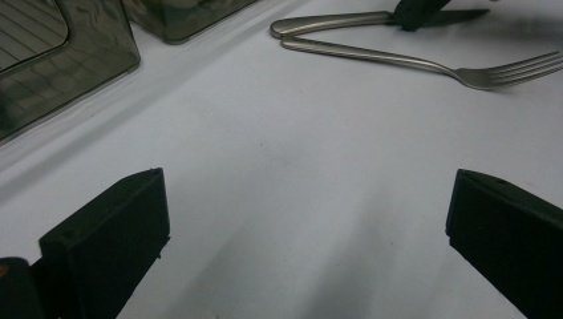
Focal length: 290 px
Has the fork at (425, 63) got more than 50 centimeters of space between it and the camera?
Nope
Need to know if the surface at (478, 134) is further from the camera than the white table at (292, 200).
Yep
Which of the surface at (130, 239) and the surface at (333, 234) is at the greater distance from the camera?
The surface at (333, 234)
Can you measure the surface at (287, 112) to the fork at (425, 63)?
Roughly 11.8 centimeters
